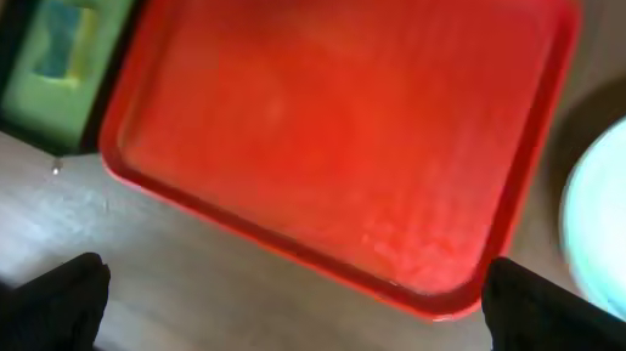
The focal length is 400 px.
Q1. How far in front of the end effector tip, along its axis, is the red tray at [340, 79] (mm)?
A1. 293 mm.

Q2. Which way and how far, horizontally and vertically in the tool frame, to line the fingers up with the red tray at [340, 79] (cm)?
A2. Move 4.4 cm right and 4.1 cm down.

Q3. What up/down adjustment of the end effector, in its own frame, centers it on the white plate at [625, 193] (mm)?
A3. It's 95 mm down in the gripper's frame.

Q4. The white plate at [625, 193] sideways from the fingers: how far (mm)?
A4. Probably 250 mm right.

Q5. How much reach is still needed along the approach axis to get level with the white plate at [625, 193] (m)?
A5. 0.179 m or so.

